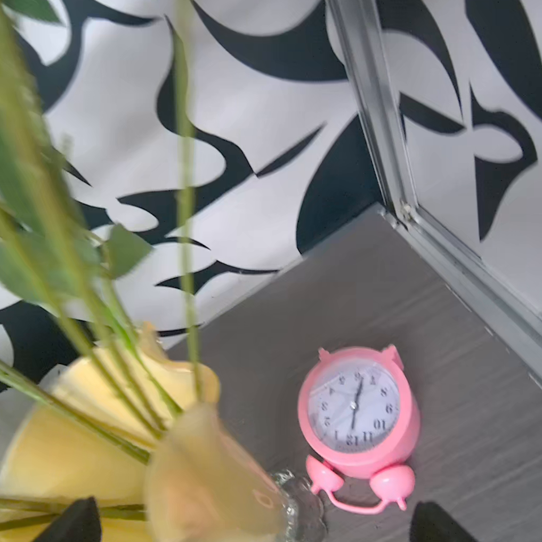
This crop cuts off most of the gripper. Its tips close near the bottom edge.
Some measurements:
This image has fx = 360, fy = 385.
In which direction and by how much should the end effector translate sideways to align with the pink alarm clock at 357,403 (inches)?
Answer:
3.2 inches right.
How far are the pincers' tips from the yellow vase at 48,468 (inches)?
Answer:
7.0 inches.
How far forward until the jaws are level with the pink alarm clock at 357,403 (inches)?
Answer:
8.0 inches.
